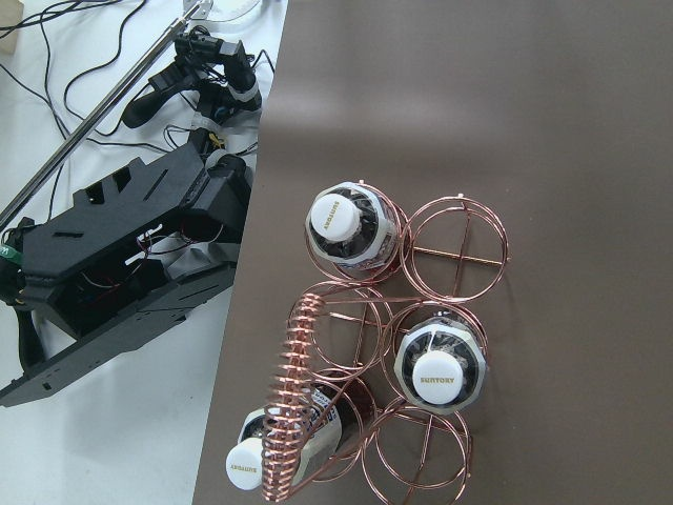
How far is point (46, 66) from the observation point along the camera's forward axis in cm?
82.0

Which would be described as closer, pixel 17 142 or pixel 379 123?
pixel 379 123

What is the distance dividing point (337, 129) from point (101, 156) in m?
0.432

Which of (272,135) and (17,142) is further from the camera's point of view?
(17,142)

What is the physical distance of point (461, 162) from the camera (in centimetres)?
51.4

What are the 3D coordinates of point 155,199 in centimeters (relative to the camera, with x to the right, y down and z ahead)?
(-21.3, -6.6, 57.3)

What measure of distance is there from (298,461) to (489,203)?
323mm

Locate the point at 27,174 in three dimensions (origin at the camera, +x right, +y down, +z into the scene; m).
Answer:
(-0.516, -0.136, 0.813)

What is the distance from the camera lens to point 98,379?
0.758 metres

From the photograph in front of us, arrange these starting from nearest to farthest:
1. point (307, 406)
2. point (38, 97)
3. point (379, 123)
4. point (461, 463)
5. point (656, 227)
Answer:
point (307, 406) < point (656, 227) < point (461, 463) < point (379, 123) < point (38, 97)

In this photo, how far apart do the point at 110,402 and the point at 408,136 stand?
0.594 meters

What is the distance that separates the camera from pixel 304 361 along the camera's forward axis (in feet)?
1.027

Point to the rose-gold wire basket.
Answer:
(297,351)

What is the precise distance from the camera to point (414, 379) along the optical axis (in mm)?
310

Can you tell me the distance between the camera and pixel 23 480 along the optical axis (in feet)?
2.587

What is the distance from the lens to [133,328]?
0.615 m

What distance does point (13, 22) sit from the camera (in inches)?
32.51

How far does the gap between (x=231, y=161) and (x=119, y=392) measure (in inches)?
15.53

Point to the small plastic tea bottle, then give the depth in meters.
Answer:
(442, 363), 0.305 meters
